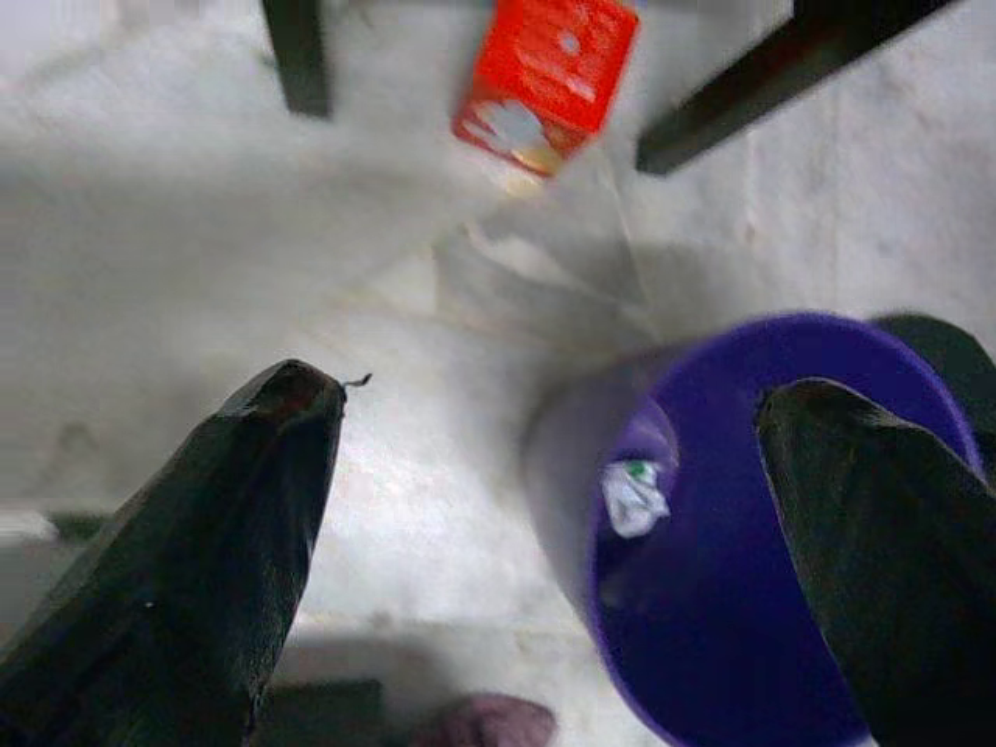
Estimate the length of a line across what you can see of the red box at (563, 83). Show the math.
Physical size ~ 11.5 cm
Edge pixels: (478, 52), (612, 102)
Apparent size = sqrt((612 - 478)**2 + (102 - 52)**2) = 143 px
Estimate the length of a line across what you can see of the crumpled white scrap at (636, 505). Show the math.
Physical size ~ 6.7 cm
Edge pixels: (626, 461), (643, 534)
Apparent size = sqrt((643 - 626)**2 + (534 - 461)**2) = 75 px
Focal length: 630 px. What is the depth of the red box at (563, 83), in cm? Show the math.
Distance = focal length * physical size / apparent size = 630 * 11.5 / 143 = 50.7 cm
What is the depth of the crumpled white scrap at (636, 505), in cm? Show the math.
Distance = focal length * physical size / apparent size = 630 * 6.7 / 75 = 56.3 cm
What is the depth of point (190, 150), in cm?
55.0
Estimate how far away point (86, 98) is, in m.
0.528
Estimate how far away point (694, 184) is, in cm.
66.7
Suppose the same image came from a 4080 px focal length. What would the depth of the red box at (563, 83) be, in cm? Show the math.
Distance = focal length * physical size / apparent size = 4080 * 11.5 / 143 = 328.1 cm
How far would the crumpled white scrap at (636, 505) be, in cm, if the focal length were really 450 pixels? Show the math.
Distance = focal length * physical size / apparent size = 450 * 6.7 / 75 = 40.2 cm
